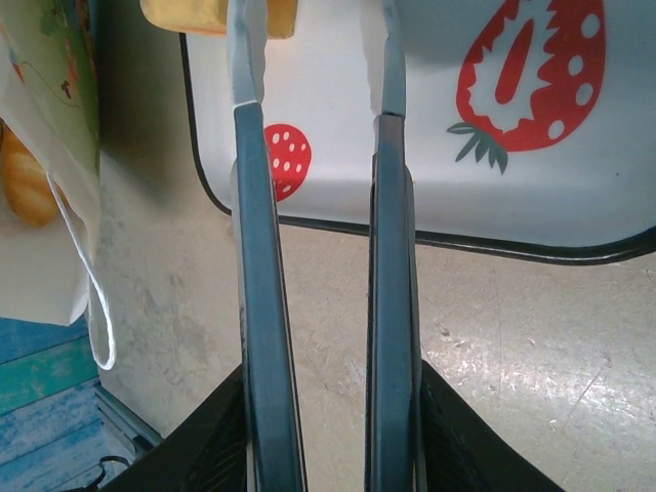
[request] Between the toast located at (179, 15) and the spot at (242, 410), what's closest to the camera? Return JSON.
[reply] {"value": "spot at (242, 410)"}
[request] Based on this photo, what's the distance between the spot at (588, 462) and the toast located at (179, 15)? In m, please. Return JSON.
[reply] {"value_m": 0.249}
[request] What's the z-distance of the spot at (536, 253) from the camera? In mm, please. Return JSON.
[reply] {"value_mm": 126}
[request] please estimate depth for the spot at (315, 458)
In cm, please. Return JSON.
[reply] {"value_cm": 27.1}
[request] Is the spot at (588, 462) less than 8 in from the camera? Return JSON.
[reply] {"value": true}
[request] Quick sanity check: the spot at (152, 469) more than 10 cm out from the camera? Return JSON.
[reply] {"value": false}
